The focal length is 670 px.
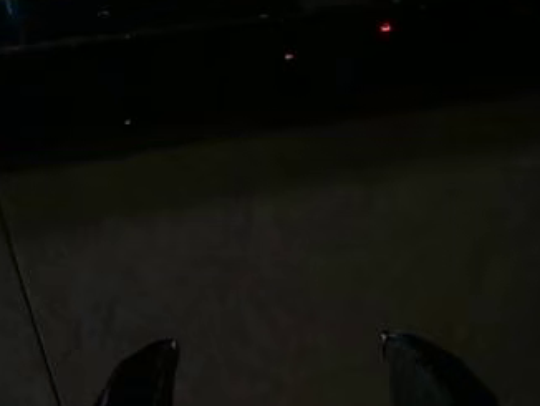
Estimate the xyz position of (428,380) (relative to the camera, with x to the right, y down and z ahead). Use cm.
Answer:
(2.1, 2.4, 9.2)

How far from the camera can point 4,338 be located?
0.370 meters

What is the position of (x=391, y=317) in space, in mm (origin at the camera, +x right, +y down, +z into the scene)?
(82, 77, 459)

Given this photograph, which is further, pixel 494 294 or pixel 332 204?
pixel 494 294

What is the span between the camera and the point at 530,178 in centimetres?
42.7

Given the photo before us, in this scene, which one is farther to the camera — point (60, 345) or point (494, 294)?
point (494, 294)

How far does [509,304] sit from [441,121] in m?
0.174

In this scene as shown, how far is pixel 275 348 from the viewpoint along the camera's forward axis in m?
0.443

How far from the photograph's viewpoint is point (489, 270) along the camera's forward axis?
1.520 feet

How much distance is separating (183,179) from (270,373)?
170mm

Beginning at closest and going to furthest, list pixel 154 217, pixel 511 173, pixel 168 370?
pixel 168 370
pixel 154 217
pixel 511 173

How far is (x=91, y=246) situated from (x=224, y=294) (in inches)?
3.49

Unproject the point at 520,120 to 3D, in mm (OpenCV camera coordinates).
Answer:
(142, -47, 400)

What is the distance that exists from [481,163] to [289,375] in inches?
7.36

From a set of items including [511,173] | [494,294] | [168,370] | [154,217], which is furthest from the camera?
[494,294]

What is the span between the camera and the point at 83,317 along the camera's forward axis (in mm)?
380

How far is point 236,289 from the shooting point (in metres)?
0.404

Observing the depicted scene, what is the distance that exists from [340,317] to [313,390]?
6.9 cm

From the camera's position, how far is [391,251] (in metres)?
0.425

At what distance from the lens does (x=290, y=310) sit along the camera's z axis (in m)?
0.427

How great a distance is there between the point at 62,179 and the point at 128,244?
54 mm

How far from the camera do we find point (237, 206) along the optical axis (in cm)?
37.2

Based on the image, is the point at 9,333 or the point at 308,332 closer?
the point at 9,333
